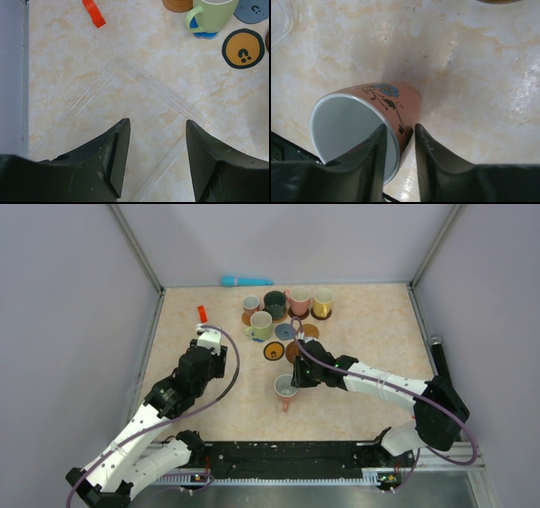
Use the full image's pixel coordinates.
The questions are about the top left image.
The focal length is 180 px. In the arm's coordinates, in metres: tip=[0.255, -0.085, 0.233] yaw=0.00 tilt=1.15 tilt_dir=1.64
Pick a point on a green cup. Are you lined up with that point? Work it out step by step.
Green cup: pixel (213, 14)
Spot straight below the gripper: (174, 140)
Offset right in the picture ≈ 0.080 m
Offset up in the picture ≈ 0.210 m
Picture right, in the arm's axes = (cos(yaw), sin(yaw)) = (cos(0.00), sin(0.00)) = (1.000, 0.000)
Picture up, in the arm's axes = (-sin(yaw), cos(yaw)) = (0.000, 1.000)
Move = offset right × picture right + offset up × picture up = 0.080 × (1.000, 0.000) + 0.210 × (0.000, 1.000) = (0.080, 0.210) m
Target = tip + move = (0.255, -0.085) + (0.080, 0.210) = (0.335, 0.125) m
Distance to move = √(0.080² + 0.210²) = 0.225 m
Lined up (within 0.02 m)? 0.225 ≥ 0.02, so no
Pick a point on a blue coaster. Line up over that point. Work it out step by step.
Blue coaster: pixel (204, 33)
Spot straight below the gripper: (174, 140)
Offset right in the picture ≈ 0.073 m
Offset up in the picture ≈ 0.226 m
Picture right, in the arm's axes = (cos(yaw), sin(yaw)) = (cos(0.00), sin(0.00)) = (1.000, 0.000)
Picture up, in the arm's axes = (-sin(yaw), cos(yaw)) = (0.000, 1.000)
Move = offset right × picture right + offset up × picture up = 0.073 × (1.000, 0.000) + 0.226 × (0.000, 1.000) = (0.073, 0.226) m
Target = tip + move = (0.255, -0.085) + (0.073, 0.226) = (0.328, 0.141) m
Distance to move = √(0.073² + 0.226²) = 0.237 m
Lined up to begin with (within 0.02 m)? 0.237 ≥ 0.02, so no
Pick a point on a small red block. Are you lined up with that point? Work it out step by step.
Small red block: pixel (93, 13)
Spot straight below the gripper: (174, 140)
Offset right in the picture ≈ -0.189 m
Offset up in the picture ≈ 0.305 m
Picture right, in the arm's axes = (cos(yaw), sin(yaw)) = (cos(0.00), sin(0.00)) = (1.000, 0.000)
Picture up, in the arm's axes = (-sin(yaw), cos(yaw)) = (0.000, 1.000)
Move = offset right × picture right + offset up × picture up = -0.189 × (1.000, 0.000) + 0.305 × (0.000, 1.000) = (-0.189, 0.305) m
Target = tip + move = (0.255, -0.085) + (-0.189, 0.305) = (0.066, 0.220) m
Distance to move = √((-0.189)² + 0.305²) = 0.359 m
Lined up (within 0.02 m)? 0.359 ≥ 0.02, so no
